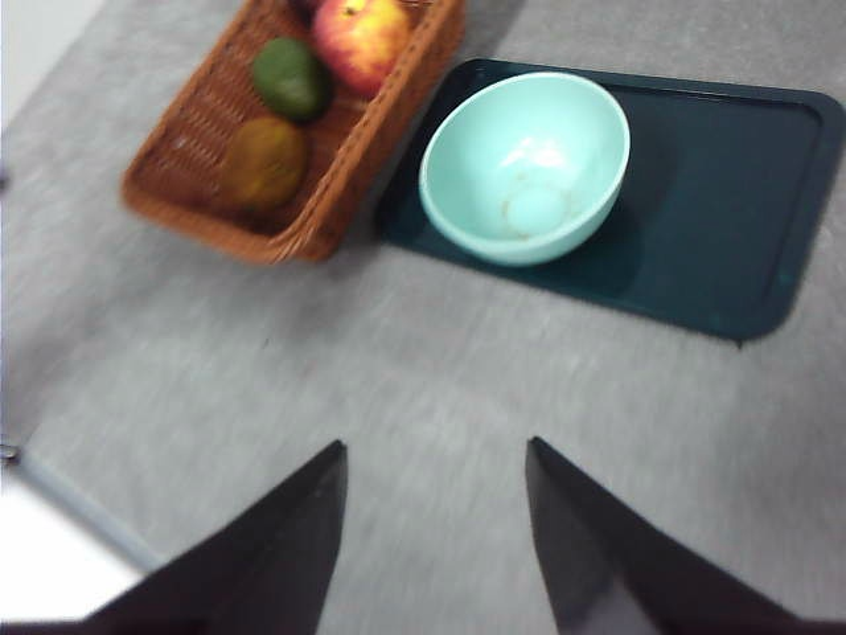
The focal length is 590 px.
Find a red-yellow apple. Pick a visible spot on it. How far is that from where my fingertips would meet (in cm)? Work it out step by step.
Where the fingertips would meet: pixel (438, 458), depth ≈ 12.3 cm
Red-yellow apple: pixel (358, 35), depth ≈ 41.8 cm
Forward = object depth − fingertip depth = 41.8 − 12.3 = 29.5 cm
Right of the fingertips ≈ -5.3 cm
Down from the fingertips ≈ -22.6 cm
Distance = √(forward² + right² + down²) = √(29.5² + (-5.3)² + (-22.6)²) = 37.5 cm
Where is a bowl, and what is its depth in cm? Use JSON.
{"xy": [525, 164], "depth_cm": 39.6}
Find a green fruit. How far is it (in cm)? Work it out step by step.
Location: (292, 78)
Opposite edges: (261, 50), (321, 111)
Span in pixels = √((321 − 261)² + (111 − 50)²) = 86 px
Actual span ≈ 6.4 cm
Distance = focal length × actual span / span in pixels = 590 × 6.4 / 86 = 43.9 cm
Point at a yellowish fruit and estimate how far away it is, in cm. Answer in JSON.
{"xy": [262, 162], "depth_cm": 44.1}
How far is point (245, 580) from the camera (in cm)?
7.4
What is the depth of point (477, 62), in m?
0.46
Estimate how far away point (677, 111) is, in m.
0.39
